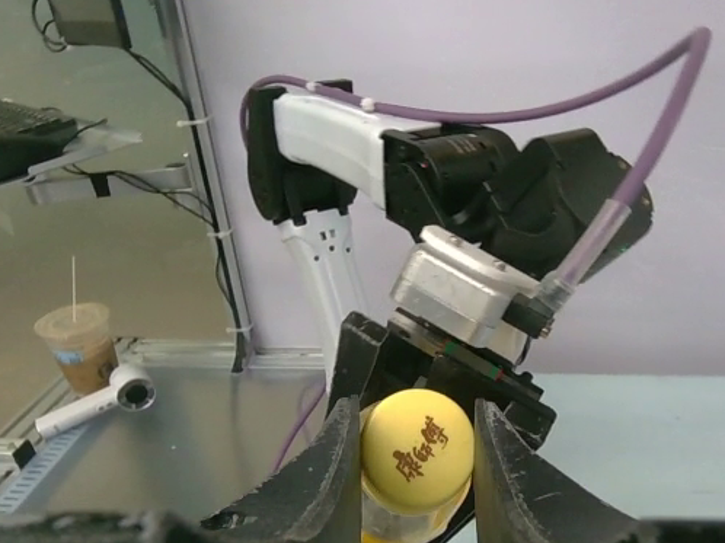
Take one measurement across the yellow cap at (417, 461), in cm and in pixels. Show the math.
Actual size ≈ 2.9 cm
Edge pixels: (417, 389), (417, 513)
Apparent size = 513 - 389 = 124 px
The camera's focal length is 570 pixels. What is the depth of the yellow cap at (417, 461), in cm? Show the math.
Depth = focal length * actual size / apparent size = 570 * 2.9 / 124 = 13.3 cm
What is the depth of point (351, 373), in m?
0.278
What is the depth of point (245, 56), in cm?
72.7
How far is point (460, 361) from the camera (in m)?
0.260
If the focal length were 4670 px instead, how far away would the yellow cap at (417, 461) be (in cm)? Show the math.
Depth = focal length * actual size / apparent size = 4670 * 2.9 / 124 = 109.2 cm
